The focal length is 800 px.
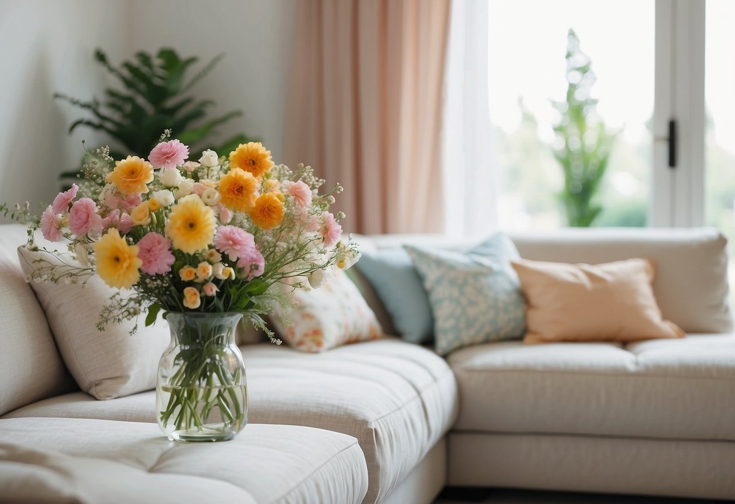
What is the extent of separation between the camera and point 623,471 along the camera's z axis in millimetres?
2422

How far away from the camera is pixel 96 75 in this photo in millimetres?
3731

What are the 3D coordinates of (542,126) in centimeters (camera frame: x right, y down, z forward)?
(84, -60, 385)

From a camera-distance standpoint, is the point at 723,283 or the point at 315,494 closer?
the point at 315,494

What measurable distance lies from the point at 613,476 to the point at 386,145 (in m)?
1.97

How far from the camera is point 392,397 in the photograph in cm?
201

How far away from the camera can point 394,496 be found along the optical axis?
6.51ft

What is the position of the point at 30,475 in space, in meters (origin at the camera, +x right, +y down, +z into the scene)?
(-0.45, 0.30, 1.06)

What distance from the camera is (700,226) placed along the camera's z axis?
3606 mm

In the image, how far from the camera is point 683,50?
3.59 metres

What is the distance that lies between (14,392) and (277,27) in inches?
105

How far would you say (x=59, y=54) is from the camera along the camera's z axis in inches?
135

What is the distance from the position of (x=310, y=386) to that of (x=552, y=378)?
84 centimetres

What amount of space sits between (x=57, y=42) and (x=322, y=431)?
2.54 meters

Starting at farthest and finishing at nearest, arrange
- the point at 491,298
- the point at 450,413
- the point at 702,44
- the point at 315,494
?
the point at 702,44 → the point at 491,298 → the point at 450,413 → the point at 315,494

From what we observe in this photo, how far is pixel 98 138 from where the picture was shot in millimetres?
3804

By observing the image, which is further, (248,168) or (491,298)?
(491,298)

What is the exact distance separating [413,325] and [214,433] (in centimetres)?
151

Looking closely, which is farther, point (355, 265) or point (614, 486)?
point (355, 265)

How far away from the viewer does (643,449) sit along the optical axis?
95.0 inches

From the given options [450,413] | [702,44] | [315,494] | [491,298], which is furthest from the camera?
[702,44]

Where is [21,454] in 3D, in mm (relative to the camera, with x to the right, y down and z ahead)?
(-520, 305, 1203)

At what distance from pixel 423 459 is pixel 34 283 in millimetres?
1141
